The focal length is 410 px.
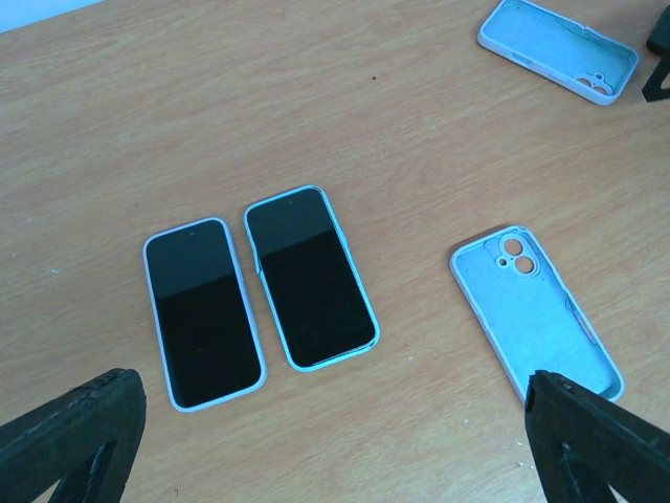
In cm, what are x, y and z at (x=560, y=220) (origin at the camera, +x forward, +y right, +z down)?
(36.1, 20.3, -2.5)

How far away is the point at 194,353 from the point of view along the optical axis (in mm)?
320

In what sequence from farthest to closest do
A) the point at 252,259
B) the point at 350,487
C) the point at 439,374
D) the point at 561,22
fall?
the point at 561,22
the point at 252,259
the point at 439,374
the point at 350,487

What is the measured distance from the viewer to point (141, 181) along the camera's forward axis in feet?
1.267

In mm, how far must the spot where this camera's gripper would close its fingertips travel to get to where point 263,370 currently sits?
233

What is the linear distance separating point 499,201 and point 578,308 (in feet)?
0.361

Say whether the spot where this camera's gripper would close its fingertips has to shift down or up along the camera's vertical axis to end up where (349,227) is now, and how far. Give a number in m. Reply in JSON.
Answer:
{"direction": "up", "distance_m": 0.052}

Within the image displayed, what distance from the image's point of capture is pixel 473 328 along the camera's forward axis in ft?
1.087

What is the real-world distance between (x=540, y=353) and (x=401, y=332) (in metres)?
0.111

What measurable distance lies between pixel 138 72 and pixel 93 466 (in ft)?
1.469

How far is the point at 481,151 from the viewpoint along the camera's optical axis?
0.387 m

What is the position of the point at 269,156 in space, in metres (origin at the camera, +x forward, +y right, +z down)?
(0.392, -0.059, -0.088)

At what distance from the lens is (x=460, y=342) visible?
328mm

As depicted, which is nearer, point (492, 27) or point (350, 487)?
point (350, 487)

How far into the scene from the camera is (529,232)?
1.144 ft

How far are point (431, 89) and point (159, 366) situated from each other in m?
0.361

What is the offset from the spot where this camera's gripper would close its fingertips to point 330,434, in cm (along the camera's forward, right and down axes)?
(21.2, -0.2, 10.6)

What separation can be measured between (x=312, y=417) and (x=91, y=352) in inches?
7.43

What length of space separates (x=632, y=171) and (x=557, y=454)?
39.1cm

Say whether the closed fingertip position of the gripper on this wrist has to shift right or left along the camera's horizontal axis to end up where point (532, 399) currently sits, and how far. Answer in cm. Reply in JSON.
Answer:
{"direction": "right", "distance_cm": 4.4}

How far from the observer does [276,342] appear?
33.2 cm

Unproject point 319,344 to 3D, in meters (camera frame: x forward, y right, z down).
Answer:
(0.322, -0.009, 0.075)

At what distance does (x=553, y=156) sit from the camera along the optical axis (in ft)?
1.256

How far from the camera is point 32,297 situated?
0.351 metres

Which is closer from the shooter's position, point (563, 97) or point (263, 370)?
point (263, 370)

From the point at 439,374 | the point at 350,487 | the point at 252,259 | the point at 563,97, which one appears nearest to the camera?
the point at 350,487
